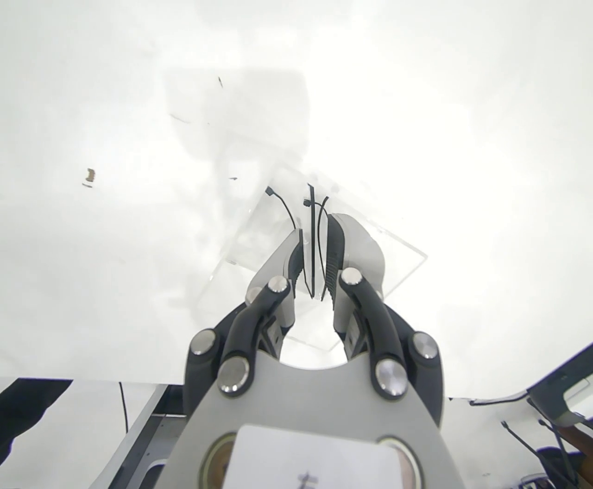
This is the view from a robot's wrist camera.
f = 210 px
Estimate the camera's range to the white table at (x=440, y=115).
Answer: 11.7 cm
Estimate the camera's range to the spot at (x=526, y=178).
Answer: 14.0 cm
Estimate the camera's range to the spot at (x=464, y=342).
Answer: 22.8 cm
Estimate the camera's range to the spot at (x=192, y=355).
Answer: 6.7 cm
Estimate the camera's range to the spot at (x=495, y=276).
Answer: 18.3 cm
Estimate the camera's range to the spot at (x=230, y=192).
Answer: 12.6 cm
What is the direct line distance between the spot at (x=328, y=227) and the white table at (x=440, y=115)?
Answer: 8.9 cm
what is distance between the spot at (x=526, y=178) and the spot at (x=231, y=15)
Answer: 19.5 cm
